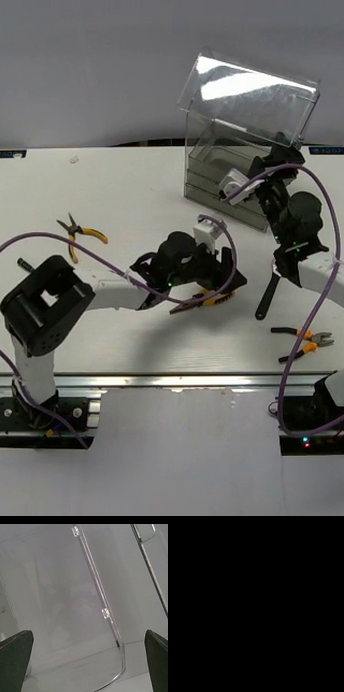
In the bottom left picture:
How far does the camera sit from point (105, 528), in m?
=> Looks like 0.432 m.
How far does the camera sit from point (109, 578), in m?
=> Looks like 0.480 m.
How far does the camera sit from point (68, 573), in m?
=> Looks like 0.345 m.
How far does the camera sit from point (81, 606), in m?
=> Looks like 0.341 m.
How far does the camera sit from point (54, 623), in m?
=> Looks like 0.355 m.
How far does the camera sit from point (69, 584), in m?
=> Looks like 0.345 m.
